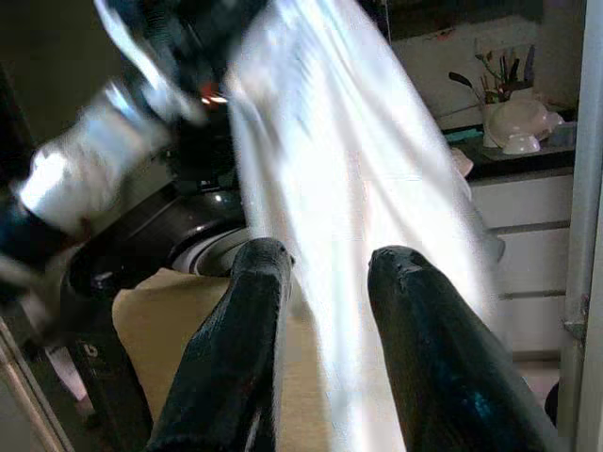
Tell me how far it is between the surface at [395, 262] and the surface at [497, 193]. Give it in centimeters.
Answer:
85.5
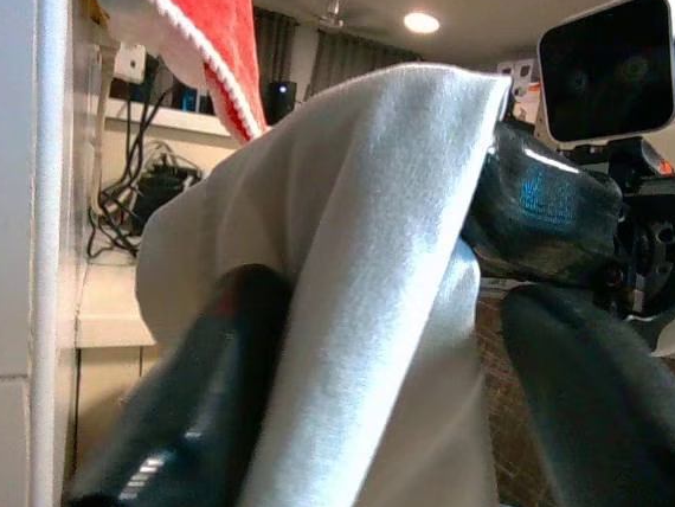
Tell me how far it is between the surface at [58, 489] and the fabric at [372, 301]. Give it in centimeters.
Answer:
34.7
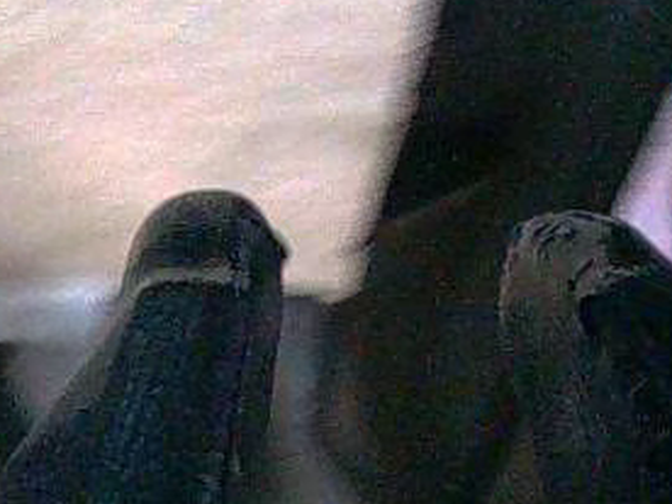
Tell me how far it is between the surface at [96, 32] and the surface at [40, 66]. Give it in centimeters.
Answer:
2.6
